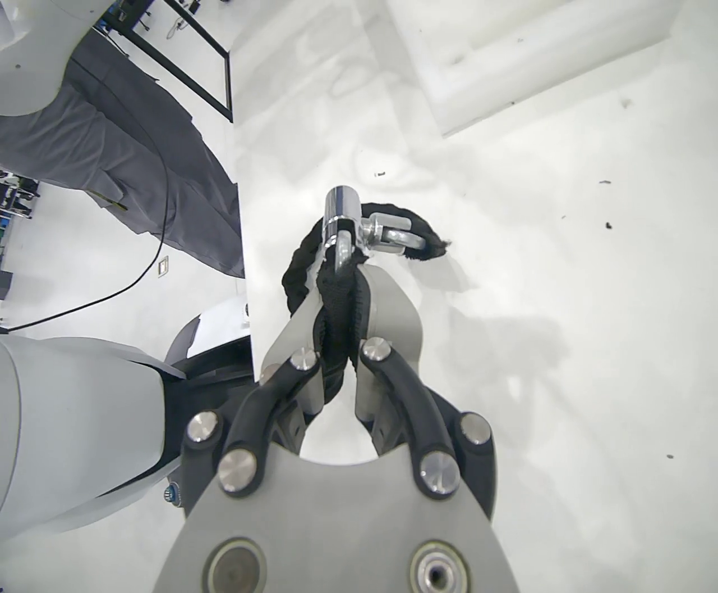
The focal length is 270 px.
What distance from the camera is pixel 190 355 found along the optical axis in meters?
0.78

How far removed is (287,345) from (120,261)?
2.79m

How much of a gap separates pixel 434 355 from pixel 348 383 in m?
0.09

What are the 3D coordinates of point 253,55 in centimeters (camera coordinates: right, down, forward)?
(-17.4, -41.4, 45.9)

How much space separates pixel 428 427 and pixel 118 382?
0.43 m

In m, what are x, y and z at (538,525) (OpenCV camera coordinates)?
(0.131, 0.165, 0.170)

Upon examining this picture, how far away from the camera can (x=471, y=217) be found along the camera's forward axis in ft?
0.76

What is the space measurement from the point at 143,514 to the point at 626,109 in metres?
2.43

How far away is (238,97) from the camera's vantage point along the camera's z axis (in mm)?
457

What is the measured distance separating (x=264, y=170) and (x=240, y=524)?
411 mm

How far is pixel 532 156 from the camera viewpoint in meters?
0.22

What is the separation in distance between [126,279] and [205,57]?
1.87 metres

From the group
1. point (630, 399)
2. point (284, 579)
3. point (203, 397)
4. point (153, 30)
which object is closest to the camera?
point (284, 579)

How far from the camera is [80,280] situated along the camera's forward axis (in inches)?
96.91

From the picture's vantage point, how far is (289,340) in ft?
0.32

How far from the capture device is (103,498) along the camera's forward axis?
292mm

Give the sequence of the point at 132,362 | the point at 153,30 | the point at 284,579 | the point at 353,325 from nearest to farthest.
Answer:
the point at 284,579 < the point at 353,325 < the point at 132,362 < the point at 153,30

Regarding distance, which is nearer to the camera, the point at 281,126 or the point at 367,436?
the point at 367,436

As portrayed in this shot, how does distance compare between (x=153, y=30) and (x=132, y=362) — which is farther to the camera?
(x=153, y=30)

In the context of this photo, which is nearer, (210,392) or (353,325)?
(353,325)

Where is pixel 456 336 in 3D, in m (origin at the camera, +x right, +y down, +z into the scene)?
(0.087, 0.041, 0.221)

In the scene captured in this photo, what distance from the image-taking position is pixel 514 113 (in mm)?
230

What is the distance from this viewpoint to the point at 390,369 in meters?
0.08
